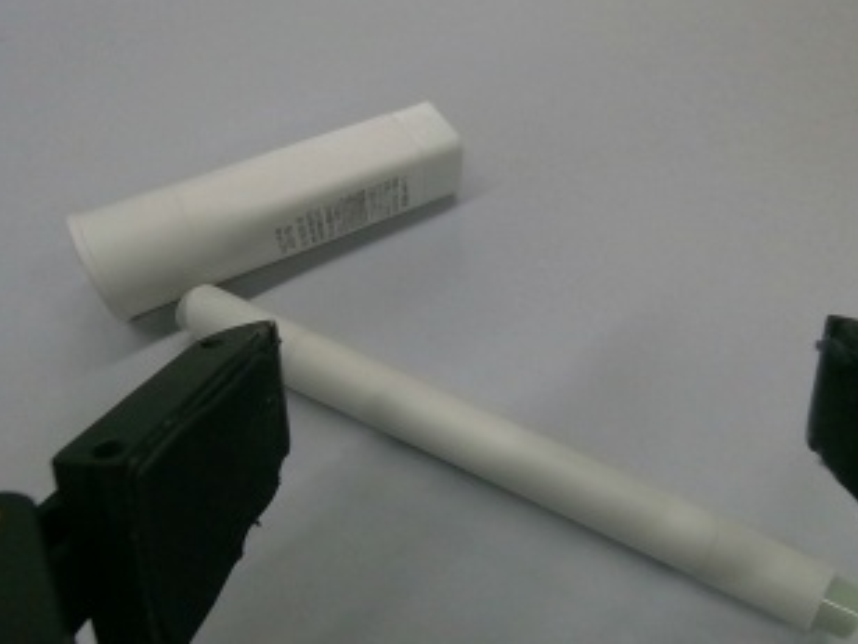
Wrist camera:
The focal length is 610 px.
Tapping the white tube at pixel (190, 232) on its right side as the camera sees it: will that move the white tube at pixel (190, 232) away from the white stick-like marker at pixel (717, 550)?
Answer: yes
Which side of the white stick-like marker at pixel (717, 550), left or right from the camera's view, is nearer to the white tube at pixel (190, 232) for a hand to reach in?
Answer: left
